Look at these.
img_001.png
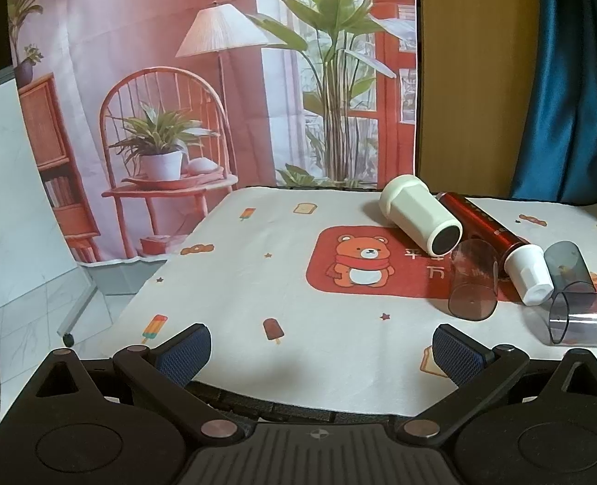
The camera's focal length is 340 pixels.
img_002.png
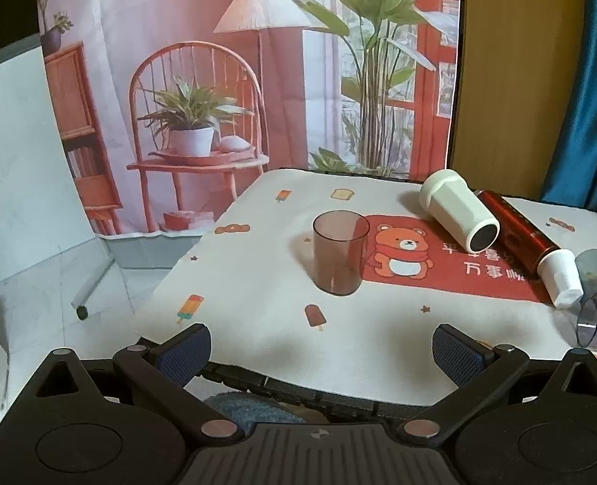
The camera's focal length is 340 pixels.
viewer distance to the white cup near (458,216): 0.481 m
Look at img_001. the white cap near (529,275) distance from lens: 0.377 m
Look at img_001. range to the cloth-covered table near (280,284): 0.489 m
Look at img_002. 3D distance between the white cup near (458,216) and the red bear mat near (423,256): 0.082 m
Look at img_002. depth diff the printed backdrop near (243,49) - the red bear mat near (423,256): 0.256 m
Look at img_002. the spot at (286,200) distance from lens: 0.658 m
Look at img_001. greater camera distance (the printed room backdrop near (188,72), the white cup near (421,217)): The printed room backdrop
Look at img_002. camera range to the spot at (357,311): 0.418 m
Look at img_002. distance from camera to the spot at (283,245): 0.541 m
